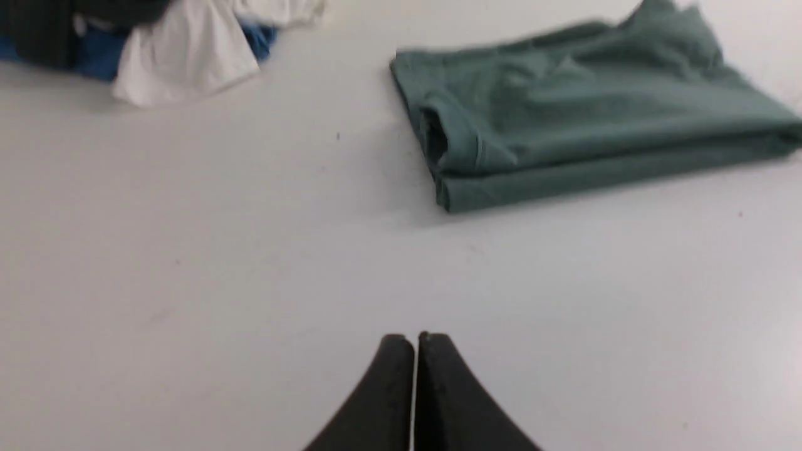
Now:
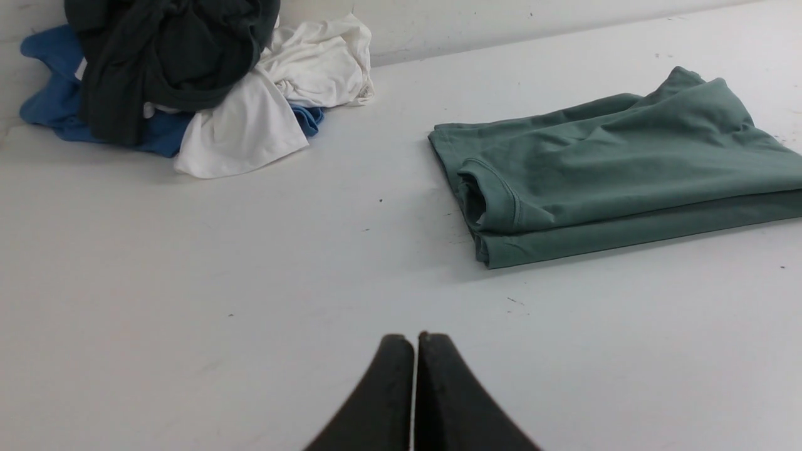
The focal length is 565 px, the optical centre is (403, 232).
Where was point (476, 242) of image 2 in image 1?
[437, 184]
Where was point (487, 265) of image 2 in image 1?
[448, 210]
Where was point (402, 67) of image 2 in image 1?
out of view
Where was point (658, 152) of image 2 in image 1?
[627, 89]
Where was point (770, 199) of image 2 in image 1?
[734, 141]
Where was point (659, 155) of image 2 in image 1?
[627, 92]
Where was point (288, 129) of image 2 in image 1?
[236, 52]
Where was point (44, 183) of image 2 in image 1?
out of view
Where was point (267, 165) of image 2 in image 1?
[215, 93]
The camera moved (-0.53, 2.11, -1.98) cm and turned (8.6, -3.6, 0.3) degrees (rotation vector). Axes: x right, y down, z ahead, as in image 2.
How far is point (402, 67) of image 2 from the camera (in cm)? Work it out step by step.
In image 1: out of view, so can't triangulate
Depth by eye: about 80.9 cm
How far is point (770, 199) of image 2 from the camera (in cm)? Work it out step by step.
In image 1: (734, 141)
Lens distortion: small
With the camera's turn undone = (734, 141) rotated by (-8.6, 3.6, -0.3) degrees = (778, 223)
Parallax in y = 223 - 199 = 24 px
Pixels from centre = 223 - 232 = -9 px
Depth = (focal length * move down - pixels from centre * move ahead) / parallax = (565 * 2.11 - (-9) * (-1.98)) / 24 = (1192.15 - 17.82) / 24 = 1174.33 / 24 = 48.9 cm
